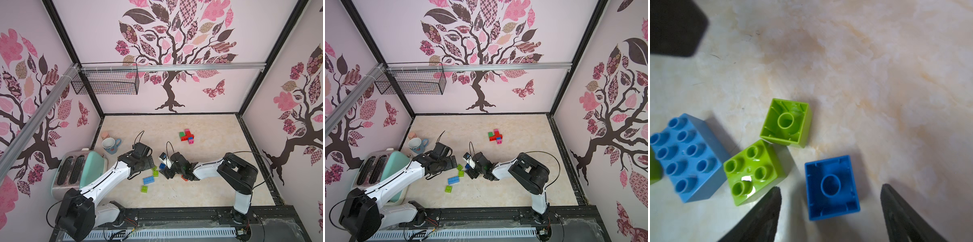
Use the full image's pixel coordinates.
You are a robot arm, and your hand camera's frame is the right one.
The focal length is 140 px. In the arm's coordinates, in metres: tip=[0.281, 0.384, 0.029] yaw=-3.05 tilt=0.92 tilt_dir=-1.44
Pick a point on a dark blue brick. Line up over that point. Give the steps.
Dark blue brick: pixel (831, 187)
Where the gripper would land: (831, 193)
Gap right in the picture ≈ -0.001 m
Gap up in the picture ≈ 0.004 m
Picture right, in the arm's axes = (cos(yaw), sin(yaw)) = (cos(-3.05), sin(-3.05)) = (-0.996, -0.091)
Picture up, in the arm's axes = (-sin(yaw), cos(yaw)) = (0.091, -0.996)
Move = gap right × picture right + gap up × picture up = -0.001 × (-0.996, -0.091) + 0.004 × (0.091, -0.996) = (0.001, -0.004) m
New position = tip + move = (0.281, 0.384) + (0.001, -0.004) = (0.282, 0.380) m
Length of the move = √(0.001² + (-0.004)²) = 0.004 m
Lined up to begin with (within 0.02 m)? 0.004 < 0.02, so yes
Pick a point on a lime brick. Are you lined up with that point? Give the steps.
Lime brick: pixel (752, 172)
Where the gripper would land: (831, 193)
Gap right in the picture ≈ -0.057 m
Gap up in the picture ≈ 0.012 m
Picture right, in the arm's axes = (cos(yaw), sin(yaw)) = (cos(-3.05), sin(-3.05)) = (-0.996, -0.091)
Picture up, in the arm's axes = (-sin(yaw), cos(yaw)) = (0.091, -0.996)
Move = gap right × picture right + gap up × picture up = -0.057 × (-0.996, -0.091) + 0.012 × (0.091, -0.996) = (0.058, -0.007) m
New position = tip + move = (0.281, 0.384) + (0.058, -0.007) = (0.339, 0.377) m
Length of the move = √(0.058² + (-0.007)²) = 0.058 m
Lined up (within 0.02 m)? 0.058 ≥ 0.02, so no
